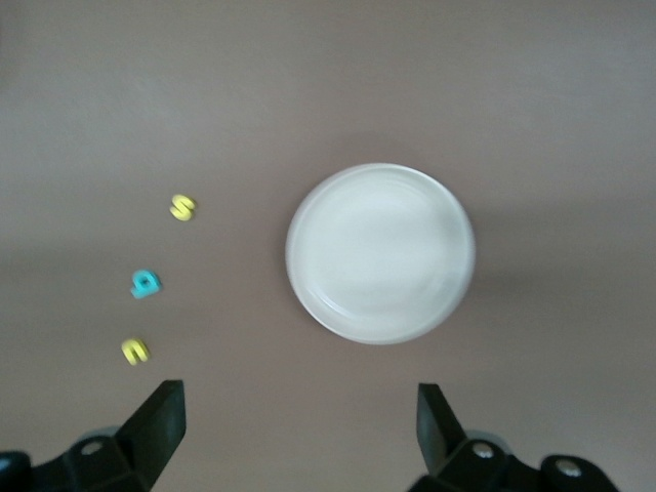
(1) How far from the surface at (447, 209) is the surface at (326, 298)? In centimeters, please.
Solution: 16.6 cm
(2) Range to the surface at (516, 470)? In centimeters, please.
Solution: 10.2 cm
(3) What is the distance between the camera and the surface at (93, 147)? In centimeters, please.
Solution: 42.2 cm
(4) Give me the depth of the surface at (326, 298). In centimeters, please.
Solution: 45.6 cm
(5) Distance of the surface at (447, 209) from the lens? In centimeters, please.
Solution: 42.2 cm
